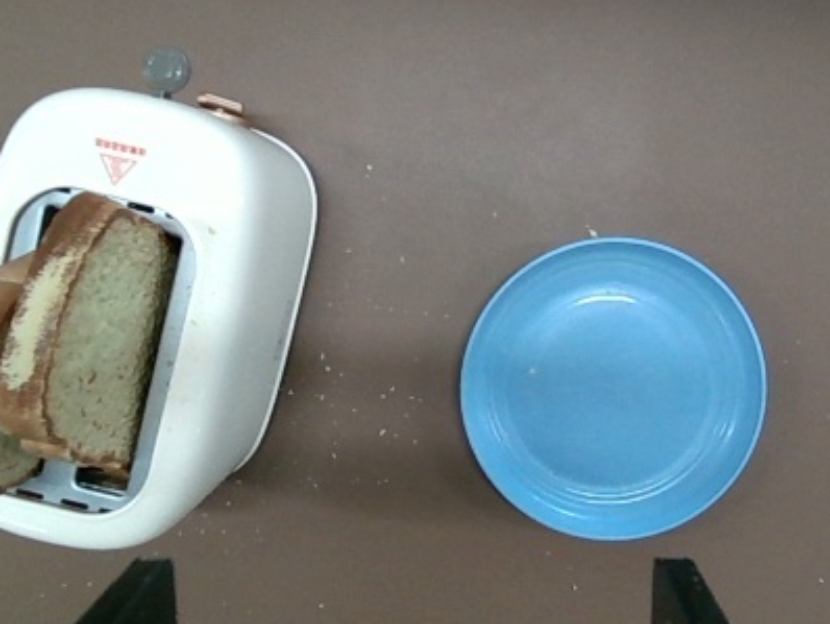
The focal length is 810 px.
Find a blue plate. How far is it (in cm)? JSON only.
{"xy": [612, 370], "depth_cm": 54.1}
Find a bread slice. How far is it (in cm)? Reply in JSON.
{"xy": [78, 353], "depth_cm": 31.7}
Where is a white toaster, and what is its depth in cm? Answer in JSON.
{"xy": [213, 178], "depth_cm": 37.9}
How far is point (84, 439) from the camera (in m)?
0.336
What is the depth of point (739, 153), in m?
0.541
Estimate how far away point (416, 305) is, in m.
0.543
